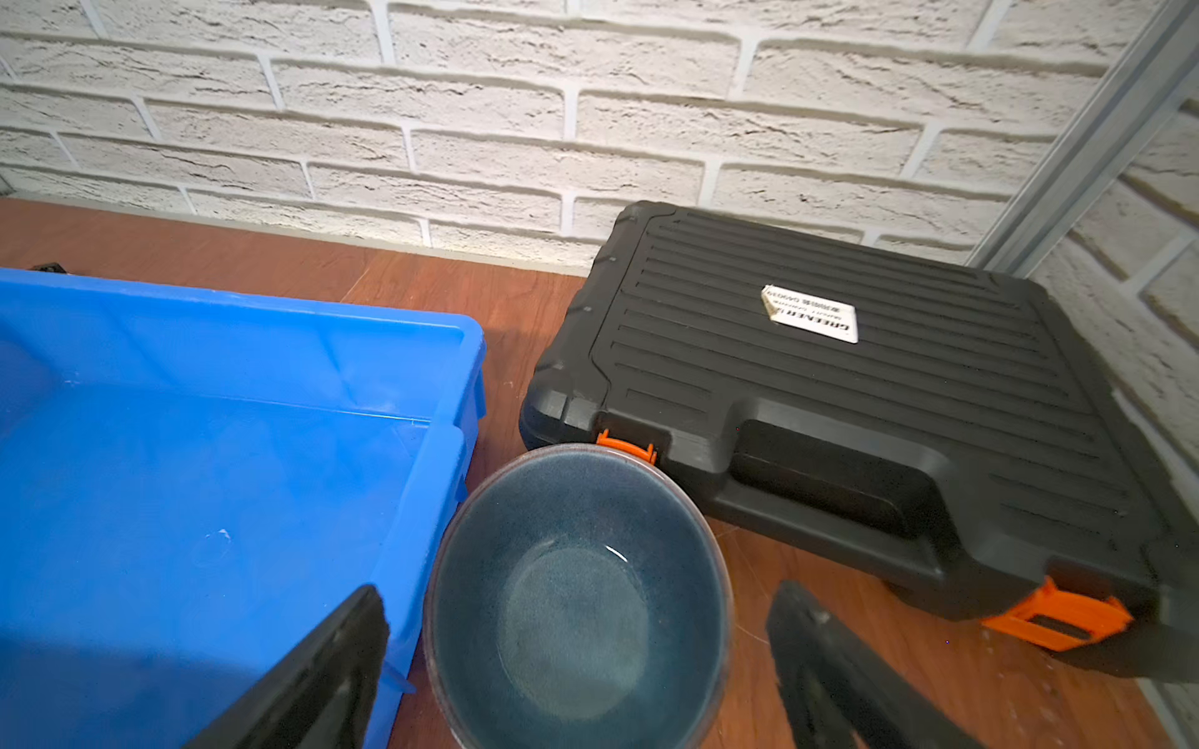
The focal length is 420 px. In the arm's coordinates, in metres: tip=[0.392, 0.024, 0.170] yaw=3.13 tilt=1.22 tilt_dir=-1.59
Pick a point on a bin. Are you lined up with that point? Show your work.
Bin: pixel (467, 364)
Spot straight below the gripper: (568, 706)
Error right in the image ≈ -0.059 m
Error up in the image ≈ 0.137 m
Image right, in the arm's axes = (cos(yaw), sin(yaw)) = (cos(3.13), sin(3.13)) = (-1.000, 0.012)
Image up, in the arm's axes = (-sin(yaw), cos(yaw)) = (-0.012, -1.000)
Move = error right × image right + error up × image up = -0.059 × (-1.000, 0.012) + 0.137 × (-0.012, -1.000) = (0.057, -0.138) m
Target = tip + move = (0.392, 0.024) + (0.057, -0.138) = (0.449, -0.114) m
Length of the move = √(0.057² + (-0.138)²) = 0.149 m
Lined up (within 0.02 m)? 0.149 ≥ 0.02, so no
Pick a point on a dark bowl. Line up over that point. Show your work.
Dark bowl: pixel (570, 636)
Spot straight below the gripper: (568, 706)
Error right in the image ≈ 0.001 m
Error up in the image ≈ 0.029 m
Image right, in the arm's axes = (cos(yaw), sin(yaw)) = (cos(3.13), sin(3.13)) = (-1.000, 0.012)
Image up, in the arm's axes = (-sin(yaw), cos(yaw)) = (-0.012, -1.000)
Move = error right × image right + error up × image up = 0.001 × (-1.000, 0.012) + 0.029 × (-0.012, -1.000) = (-0.001, -0.029) m
Target = tip + move = (0.392, 0.024) + (-0.001, -0.029) = (0.391, -0.005) m
Length of the move = √((-0.001)² + (-0.029)²) = 0.029 m
Already lined up (within 0.02 m)? 0.029 ≥ 0.02, so no
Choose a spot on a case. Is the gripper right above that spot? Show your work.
Case: pixel (845, 403)
Spot straight below the gripper: (568, 706)
Error right in the image ≈ 0.169 m
Error up in the image ≈ 0.130 m
Image right, in the arm's axes = (cos(yaw), sin(yaw)) = (cos(3.13), sin(3.13)) = (-1.000, 0.012)
Image up, in the arm's axes = (-sin(yaw), cos(yaw)) = (-0.012, -1.000)
Move = error right × image right + error up × image up = 0.169 × (-1.000, 0.012) + 0.130 × (-0.012, -1.000) = (-0.171, -0.128) m
Target = tip + move = (0.392, 0.024) + (-0.171, -0.128) = (0.221, -0.104) m
Length of the move = √((-0.171)² + (-0.128)²) = 0.214 m
Lined up (within 0.02 m)? 0.214 ≥ 0.02, so no
